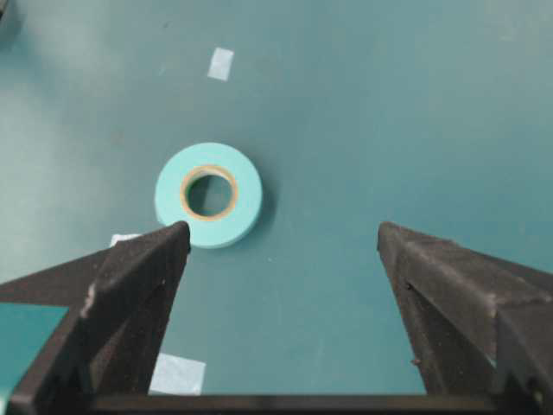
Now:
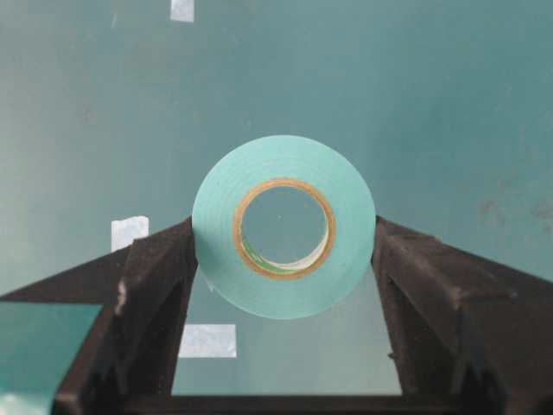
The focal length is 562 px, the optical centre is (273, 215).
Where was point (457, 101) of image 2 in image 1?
[457, 180]
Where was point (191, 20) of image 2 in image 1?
[225, 79]
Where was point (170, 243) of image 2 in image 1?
on the gripper
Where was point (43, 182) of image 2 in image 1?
[64, 190]
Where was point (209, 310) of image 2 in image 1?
[182, 343]
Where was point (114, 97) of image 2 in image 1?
[145, 129]
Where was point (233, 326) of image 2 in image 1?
[203, 364]
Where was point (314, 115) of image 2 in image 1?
[319, 171]
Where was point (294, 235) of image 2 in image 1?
[281, 281]
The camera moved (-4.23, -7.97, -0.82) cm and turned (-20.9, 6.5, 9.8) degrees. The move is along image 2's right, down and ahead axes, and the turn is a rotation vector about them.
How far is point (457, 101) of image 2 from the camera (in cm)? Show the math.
Match in image 1: (457, 180)
Lens distortion: small
Without the rotation = (457, 180) rotated by (20.9, -6.5, -9.8) degrees = (376, -64)
Shift in y = -64 - 101 = -165 px
Pixels from centre = -64 - 215 = -279 px
Depth = (focal length * move down - pixels from centre * move ahead) / shift = (562 * (-7.97) - (-279) * (-0.82)) / (-165) = (-4479.14 - 228.78) / (-165) = -4707.92 / (-165) = 28.5 cm
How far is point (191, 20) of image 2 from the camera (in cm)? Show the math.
Match in image 1: (225, 79)
Lens distortion: small
Without the rotation = (225, 79) rotated by (20.9, -6.5, -9.8) degrees = (98, -157)
Shift in y = -157 - 20 = -177 px
Pixels from centre = -157 - 215 = -372 px
Depth = (focal length * move down - pixels from centre * move ahead) / shift = (562 * (-7.97) - (-372) * (-0.82)) / (-177) = (-4479.14 - 305.04) / (-177) = -4784.18 / (-177) = 27.0 cm
